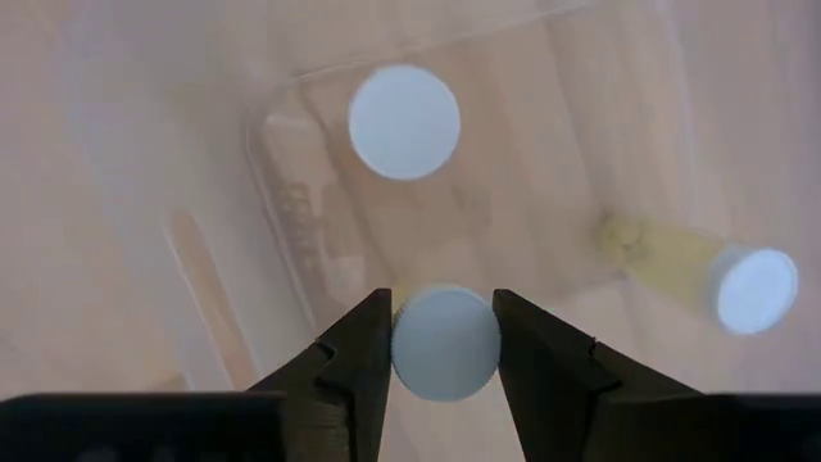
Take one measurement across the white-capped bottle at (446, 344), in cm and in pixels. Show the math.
True size: about 2.5 cm
Edges: (446, 286), (446, 401)
Size in pixels = 401 - 286 = 115 px
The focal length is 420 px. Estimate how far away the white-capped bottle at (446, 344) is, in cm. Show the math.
Distance from the camera = focal length * true size / size in pixels = 420 * 2.5 / 115 = 9.1 cm
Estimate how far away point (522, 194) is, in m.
0.174
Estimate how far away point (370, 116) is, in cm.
9.7
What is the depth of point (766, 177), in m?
0.187
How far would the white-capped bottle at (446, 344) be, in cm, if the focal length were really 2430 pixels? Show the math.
Distance from the camera = focal length * true size / size in pixels = 2430 * 2.5 / 115 = 52.8 cm
